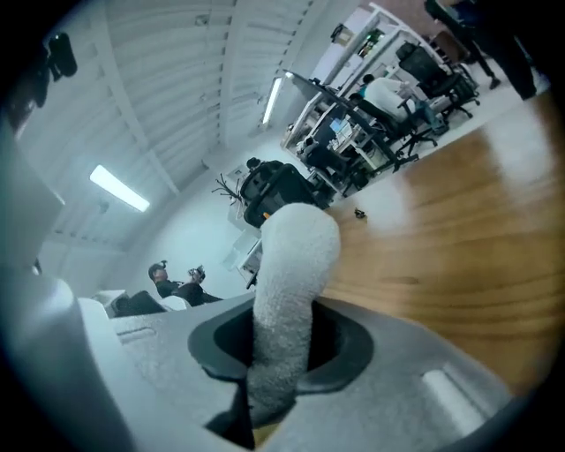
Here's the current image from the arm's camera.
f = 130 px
<question>what is distance of the white fluffy cloth at (x=289, y=283) to the camera
I need it in centimeters.</question>
<answer>7.4 centimetres</answer>
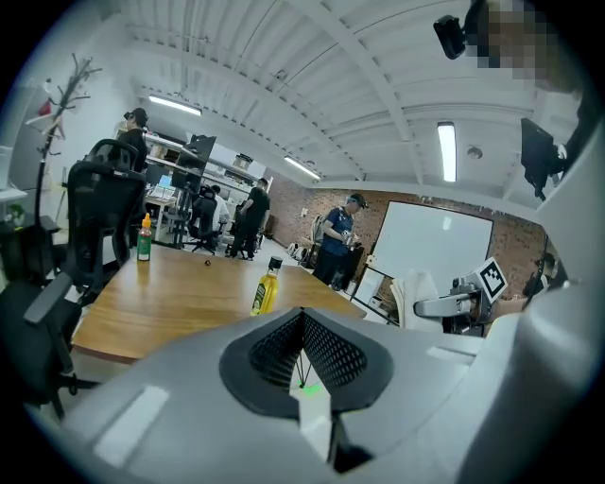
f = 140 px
<question>what is distance of the bottle at (x=265, y=287) to the camera
I need it in centimeters.</question>
<answer>36.1 centimetres</answer>
